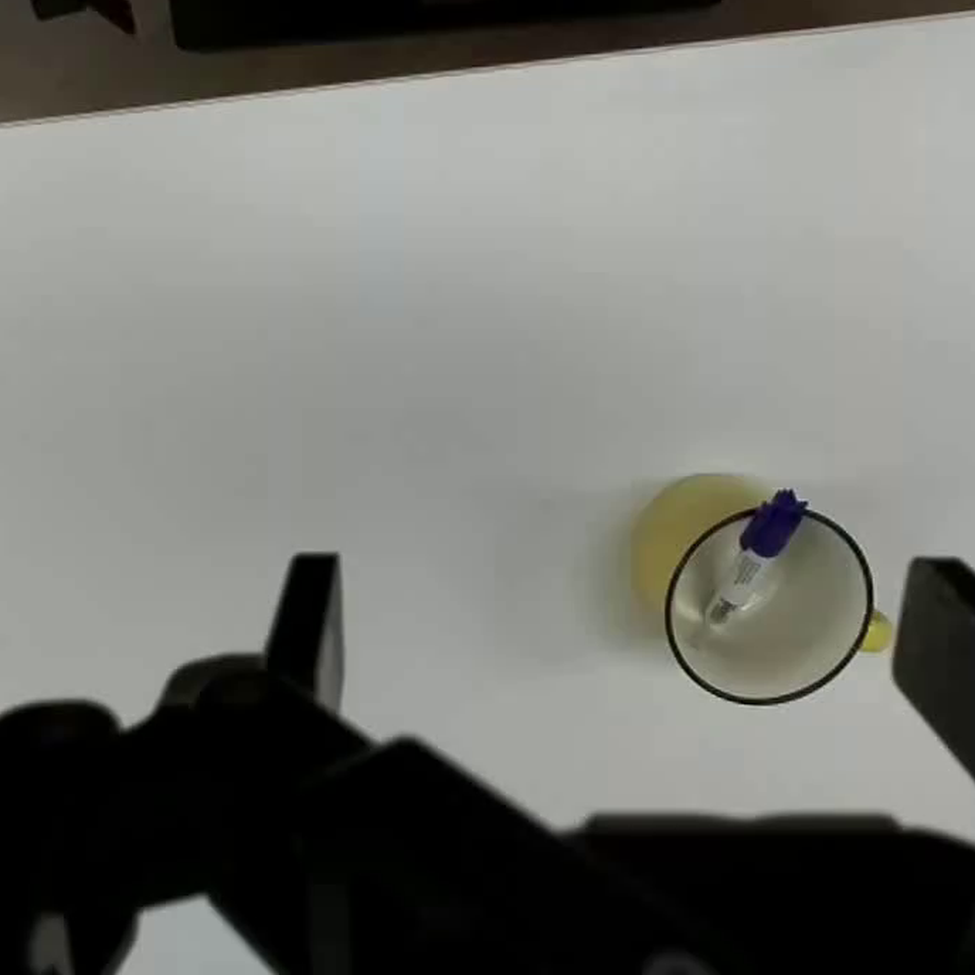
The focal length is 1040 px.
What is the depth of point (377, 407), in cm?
52.8
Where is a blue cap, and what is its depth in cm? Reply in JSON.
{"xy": [775, 519], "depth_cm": 44.2}
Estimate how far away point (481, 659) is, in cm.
56.5
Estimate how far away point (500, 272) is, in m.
0.51
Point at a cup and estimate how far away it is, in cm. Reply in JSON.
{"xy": [763, 654], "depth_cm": 51.1}
